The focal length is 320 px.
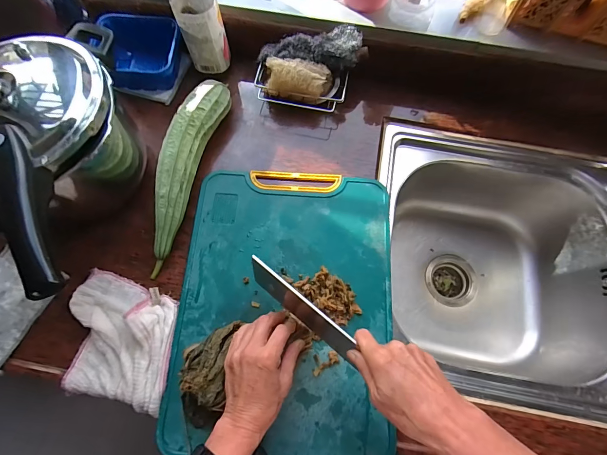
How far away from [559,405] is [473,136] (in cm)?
41.9

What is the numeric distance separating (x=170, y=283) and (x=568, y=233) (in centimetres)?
72.3

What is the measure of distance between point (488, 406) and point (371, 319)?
7.40 inches

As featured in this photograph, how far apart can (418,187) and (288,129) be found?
1.227 feet

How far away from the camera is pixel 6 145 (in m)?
0.333

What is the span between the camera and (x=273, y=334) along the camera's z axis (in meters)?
0.372

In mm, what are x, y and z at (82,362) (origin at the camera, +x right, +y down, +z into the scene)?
(-294, 179, 430)

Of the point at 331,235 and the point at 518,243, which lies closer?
the point at 331,235

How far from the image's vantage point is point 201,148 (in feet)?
1.700

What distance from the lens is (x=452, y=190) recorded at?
29.07 inches

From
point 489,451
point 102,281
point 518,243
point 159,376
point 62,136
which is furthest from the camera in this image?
point 518,243

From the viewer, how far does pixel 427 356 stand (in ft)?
1.050

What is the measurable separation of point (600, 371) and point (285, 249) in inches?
20.07

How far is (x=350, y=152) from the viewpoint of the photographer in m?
0.550

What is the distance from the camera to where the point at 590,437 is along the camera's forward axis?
1.360ft

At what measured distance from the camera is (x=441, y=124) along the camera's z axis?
56.3 cm

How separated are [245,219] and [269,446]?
303mm

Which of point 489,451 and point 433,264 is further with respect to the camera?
point 433,264

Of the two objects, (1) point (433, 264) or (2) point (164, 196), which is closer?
(2) point (164, 196)

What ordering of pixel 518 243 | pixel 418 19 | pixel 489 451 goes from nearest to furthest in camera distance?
pixel 489 451, pixel 418 19, pixel 518 243

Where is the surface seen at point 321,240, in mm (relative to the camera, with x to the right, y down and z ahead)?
(27, 20, 491)

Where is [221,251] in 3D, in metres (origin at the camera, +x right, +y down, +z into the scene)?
(-0.123, 0.035, 0.483)

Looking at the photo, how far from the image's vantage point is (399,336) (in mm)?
479
